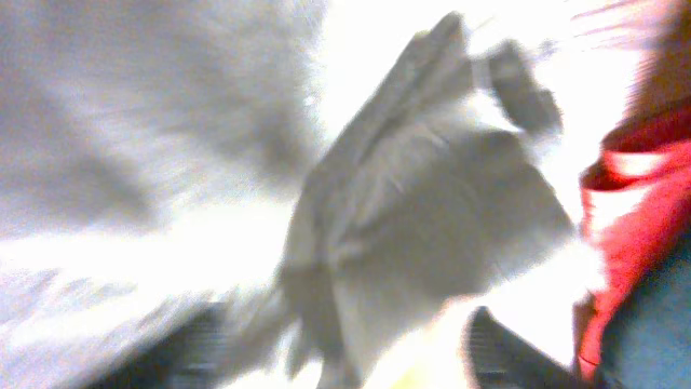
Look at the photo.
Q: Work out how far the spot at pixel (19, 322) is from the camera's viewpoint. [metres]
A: 0.142
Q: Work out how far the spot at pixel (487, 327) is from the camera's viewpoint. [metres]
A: 0.081
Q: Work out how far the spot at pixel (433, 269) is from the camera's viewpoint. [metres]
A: 0.153
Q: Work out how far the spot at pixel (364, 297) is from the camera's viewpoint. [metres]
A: 0.154
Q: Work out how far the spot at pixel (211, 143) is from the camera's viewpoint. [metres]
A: 0.111
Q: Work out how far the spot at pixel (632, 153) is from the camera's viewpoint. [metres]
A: 0.125
